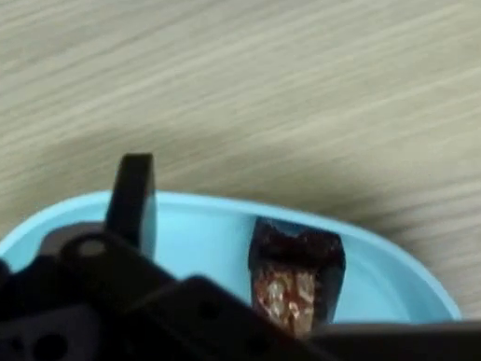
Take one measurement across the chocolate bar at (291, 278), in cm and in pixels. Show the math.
Real size ≈ 3.3 cm
Edges: (249, 270), (340, 289)
Size in the image = √((340 − 249)² + (289 − 270)²) = 93 px
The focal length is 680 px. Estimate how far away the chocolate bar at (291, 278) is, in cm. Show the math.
Depth = focal length × real size / size in the image = 680 × 3.3 / 93 = 24.1 cm
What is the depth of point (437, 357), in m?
0.088
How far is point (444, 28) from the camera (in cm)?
24.8
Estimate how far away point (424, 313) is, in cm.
24.9
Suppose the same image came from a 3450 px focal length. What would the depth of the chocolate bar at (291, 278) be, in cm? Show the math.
Depth = focal length × real size / size in the image = 3450 × 3.3 / 93 = 122.4 cm
